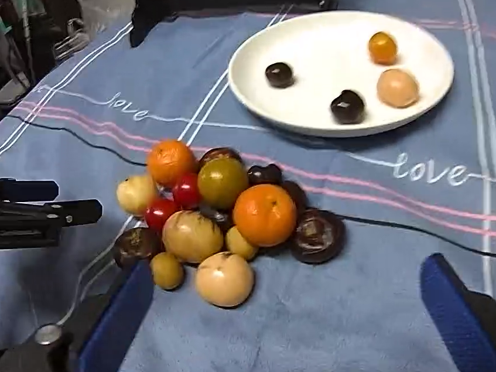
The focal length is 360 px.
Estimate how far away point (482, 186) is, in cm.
27.6
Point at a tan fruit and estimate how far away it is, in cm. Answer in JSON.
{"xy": [191, 236], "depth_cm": 24.8}
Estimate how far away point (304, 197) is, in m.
0.29
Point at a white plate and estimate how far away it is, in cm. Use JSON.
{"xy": [324, 48], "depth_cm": 45.9}
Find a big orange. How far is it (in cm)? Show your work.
Location: (266, 212)
Edge pixels: (233, 215), (296, 215)
Size in the image = 296 - 233 = 63 px
Real size ≈ 4.4 cm
Distance from the camera = focal length × real size / size in the image = 360 × 4.4 / 63 = 25.1 cm
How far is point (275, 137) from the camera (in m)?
0.36
